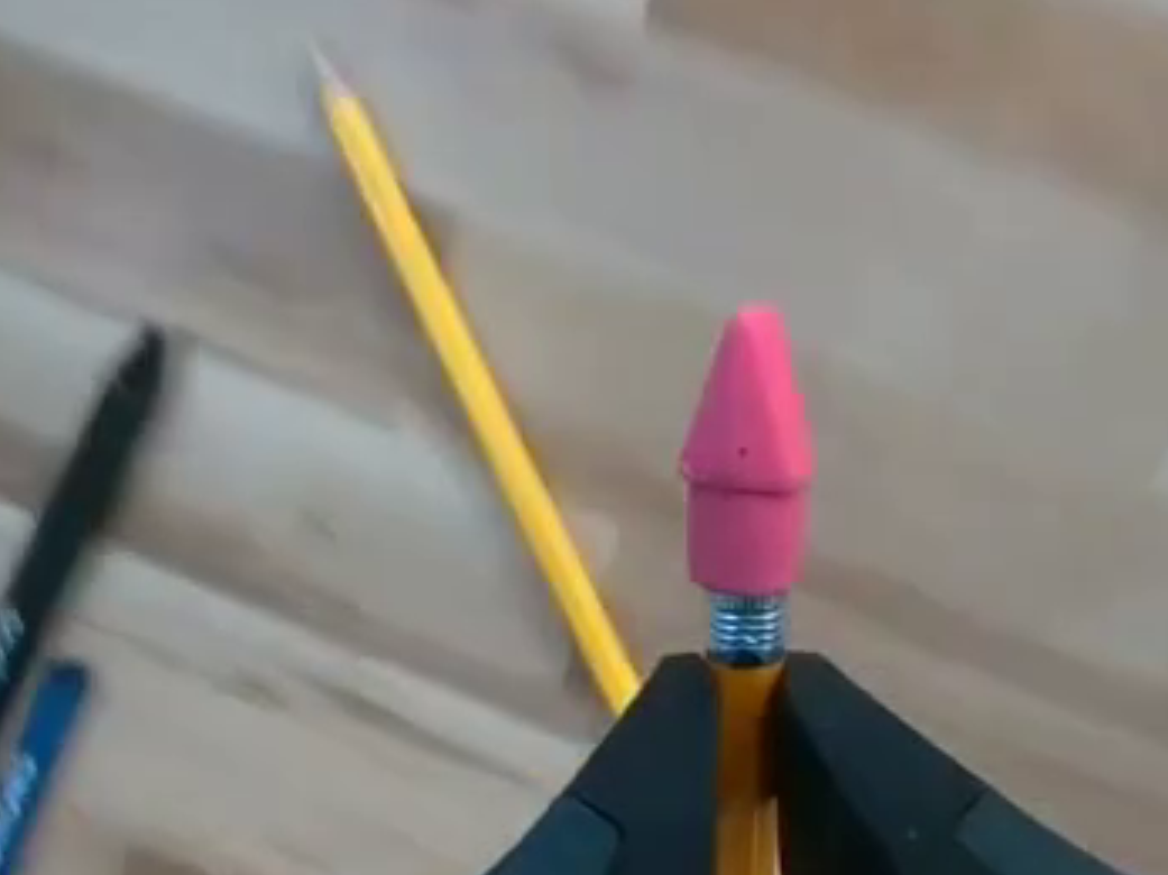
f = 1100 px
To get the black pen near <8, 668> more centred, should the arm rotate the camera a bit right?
No

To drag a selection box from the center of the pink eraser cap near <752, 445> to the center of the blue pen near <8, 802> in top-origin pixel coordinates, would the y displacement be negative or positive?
Positive

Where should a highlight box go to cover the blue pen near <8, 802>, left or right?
Left

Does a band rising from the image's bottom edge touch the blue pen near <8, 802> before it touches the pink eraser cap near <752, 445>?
Yes

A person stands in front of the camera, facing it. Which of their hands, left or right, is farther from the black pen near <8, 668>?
Left

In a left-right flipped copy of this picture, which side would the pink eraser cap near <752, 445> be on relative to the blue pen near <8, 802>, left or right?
Left

